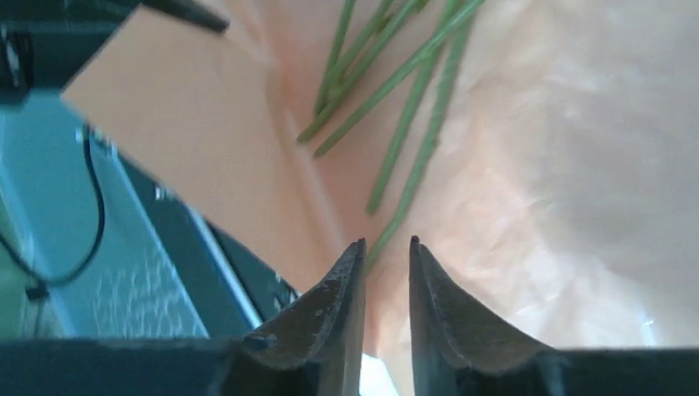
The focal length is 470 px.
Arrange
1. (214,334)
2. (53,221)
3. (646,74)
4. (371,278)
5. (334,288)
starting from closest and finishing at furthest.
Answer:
(334,288) < (646,74) < (371,278) < (214,334) < (53,221)

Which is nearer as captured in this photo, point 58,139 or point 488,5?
point 488,5

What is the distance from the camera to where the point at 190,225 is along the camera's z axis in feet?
1.245

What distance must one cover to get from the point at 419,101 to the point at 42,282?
0.715 meters

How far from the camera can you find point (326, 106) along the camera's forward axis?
254 millimetres

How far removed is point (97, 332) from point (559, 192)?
0.594 m

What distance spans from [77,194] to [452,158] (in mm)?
491

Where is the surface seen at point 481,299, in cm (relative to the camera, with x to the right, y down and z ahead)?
(6.0, 4.6, 20.8)

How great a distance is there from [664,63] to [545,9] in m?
0.047

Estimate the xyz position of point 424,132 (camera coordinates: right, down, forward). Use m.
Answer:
(0.035, -0.030, 0.214)

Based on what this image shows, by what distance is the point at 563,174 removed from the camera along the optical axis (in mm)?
172

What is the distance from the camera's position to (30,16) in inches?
6.53

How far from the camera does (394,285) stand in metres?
0.244

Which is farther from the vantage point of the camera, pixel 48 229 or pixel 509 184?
pixel 48 229

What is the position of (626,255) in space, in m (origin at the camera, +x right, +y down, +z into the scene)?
(0.101, 0.021, 0.161)

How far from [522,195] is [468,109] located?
0.142 ft

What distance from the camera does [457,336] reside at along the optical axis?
7.5 cm

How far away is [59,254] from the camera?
0.643m

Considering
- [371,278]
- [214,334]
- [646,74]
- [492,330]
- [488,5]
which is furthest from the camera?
[214,334]

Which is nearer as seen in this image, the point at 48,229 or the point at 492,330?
the point at 492,330

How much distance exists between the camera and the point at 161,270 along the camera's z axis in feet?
1.421

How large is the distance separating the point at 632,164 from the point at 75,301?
0.671m

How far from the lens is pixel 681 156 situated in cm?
14.2
